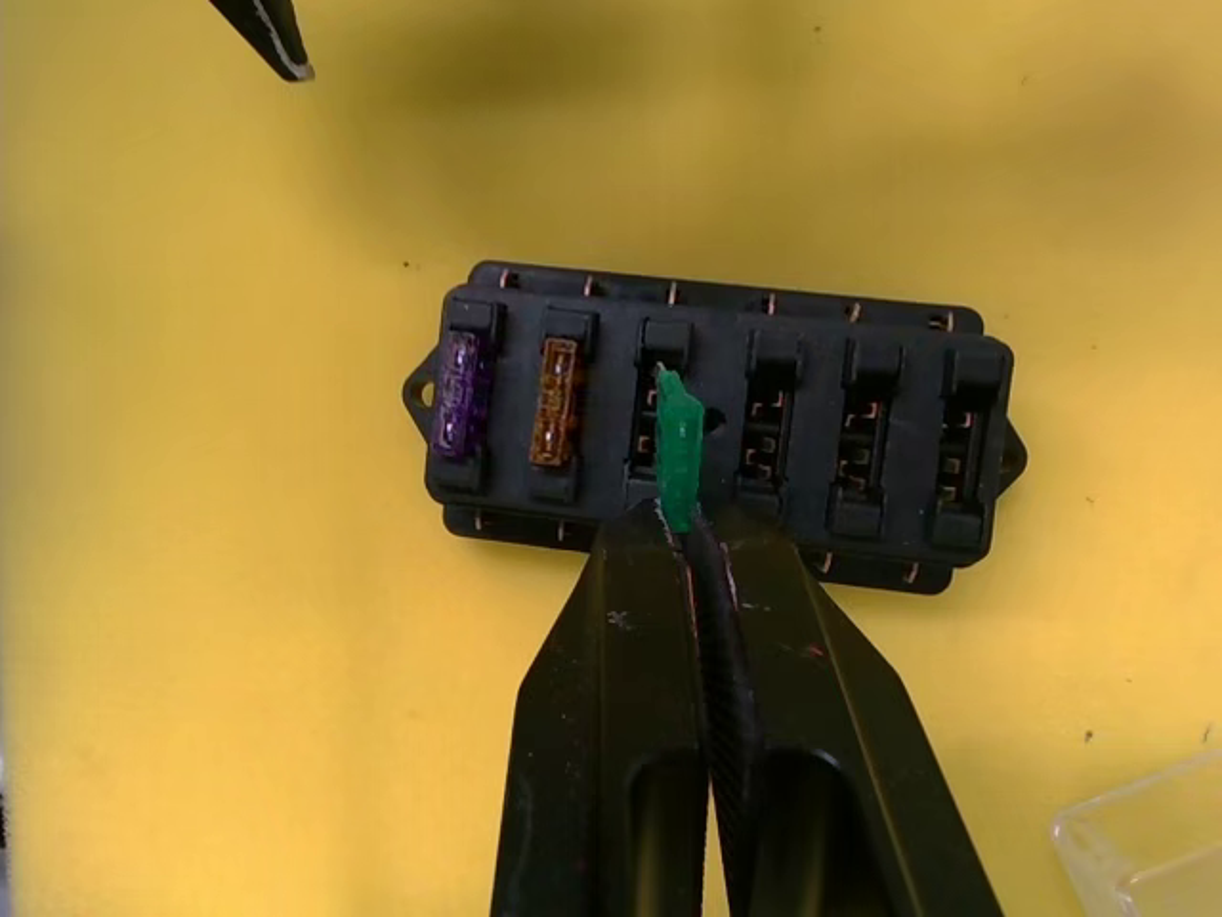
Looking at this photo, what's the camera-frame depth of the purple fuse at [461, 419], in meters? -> 0.115 m
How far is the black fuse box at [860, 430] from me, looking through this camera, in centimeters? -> 11.5 cm
